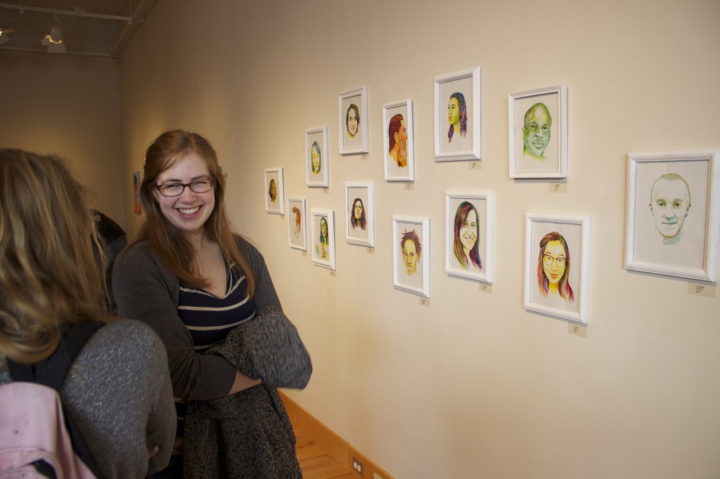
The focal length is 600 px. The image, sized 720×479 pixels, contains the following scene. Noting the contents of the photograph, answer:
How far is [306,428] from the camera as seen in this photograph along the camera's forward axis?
464 cm

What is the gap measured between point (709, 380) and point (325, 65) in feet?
9.45

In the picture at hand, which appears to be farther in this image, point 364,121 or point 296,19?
point 296,19

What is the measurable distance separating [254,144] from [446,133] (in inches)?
109

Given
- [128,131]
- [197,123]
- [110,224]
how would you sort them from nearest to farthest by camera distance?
[110,224] < [197,123] < [128,131]

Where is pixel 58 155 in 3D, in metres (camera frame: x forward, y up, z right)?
(1.25, 0.18, -0.63)

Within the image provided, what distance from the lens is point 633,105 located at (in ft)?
6.43

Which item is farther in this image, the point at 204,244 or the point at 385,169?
the point at 385,169

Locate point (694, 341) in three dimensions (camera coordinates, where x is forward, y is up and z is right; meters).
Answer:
(1.85, -0.32, 1.03)

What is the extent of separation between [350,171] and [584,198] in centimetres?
179

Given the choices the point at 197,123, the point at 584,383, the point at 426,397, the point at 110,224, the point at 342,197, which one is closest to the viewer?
the point at 584,383

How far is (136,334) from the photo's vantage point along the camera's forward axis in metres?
1.15

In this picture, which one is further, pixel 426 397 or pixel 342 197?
pixel 342 197

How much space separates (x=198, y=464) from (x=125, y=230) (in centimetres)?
1080

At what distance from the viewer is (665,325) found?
6.34ft

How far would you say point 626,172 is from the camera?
6.55 feet

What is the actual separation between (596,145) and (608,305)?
0.57m

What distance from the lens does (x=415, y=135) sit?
3.04 m

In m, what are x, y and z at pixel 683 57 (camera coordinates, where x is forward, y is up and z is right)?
(1.80, 0.55, 0.98)

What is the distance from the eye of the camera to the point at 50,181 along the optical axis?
1.11m

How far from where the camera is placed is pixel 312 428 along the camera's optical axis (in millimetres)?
4531

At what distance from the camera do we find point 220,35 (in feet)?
18.8

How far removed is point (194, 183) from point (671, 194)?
1.50 meters
